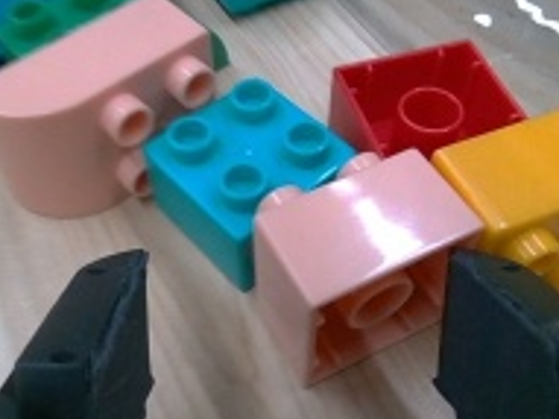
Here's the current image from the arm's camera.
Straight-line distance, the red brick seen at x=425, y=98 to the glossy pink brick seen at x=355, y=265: forty-nine millimetres.
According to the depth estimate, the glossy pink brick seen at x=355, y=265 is ninety-eight millimetres from the camera.
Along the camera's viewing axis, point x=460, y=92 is one hundred thirty-nine millimetres out.
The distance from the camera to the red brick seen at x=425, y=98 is one hundred thirty-one millimetres.
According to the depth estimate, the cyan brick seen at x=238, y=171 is one hundred twenty-three millimetres from the camera.
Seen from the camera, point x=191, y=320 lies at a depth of one hundred twenty-seven millimetres.
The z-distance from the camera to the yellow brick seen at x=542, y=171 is one hundred nine millimetres.
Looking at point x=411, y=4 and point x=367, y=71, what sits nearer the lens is point x=367, y=71.
